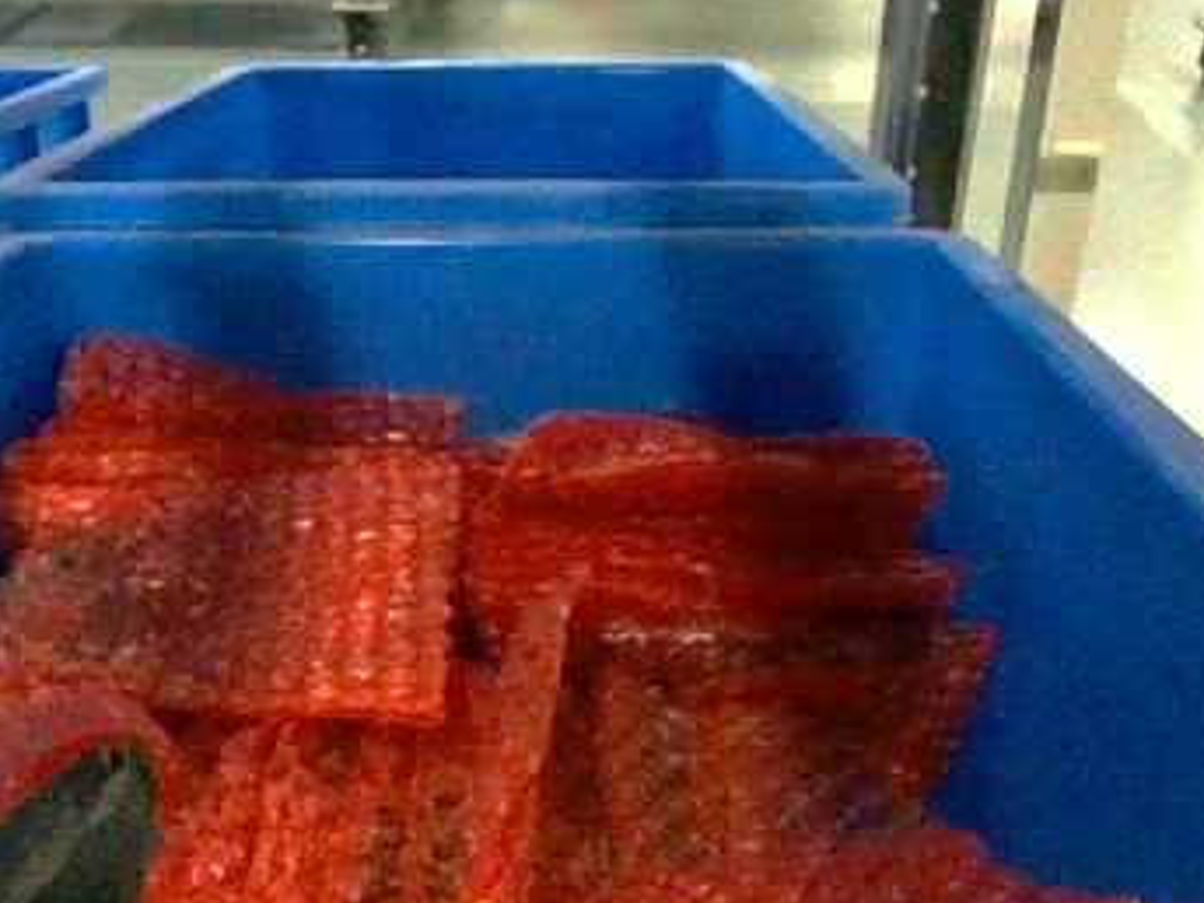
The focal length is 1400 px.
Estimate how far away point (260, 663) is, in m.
0.360
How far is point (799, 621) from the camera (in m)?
0.408
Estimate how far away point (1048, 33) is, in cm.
76.0
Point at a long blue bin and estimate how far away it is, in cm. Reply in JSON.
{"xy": [327, 148], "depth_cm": 94.2}
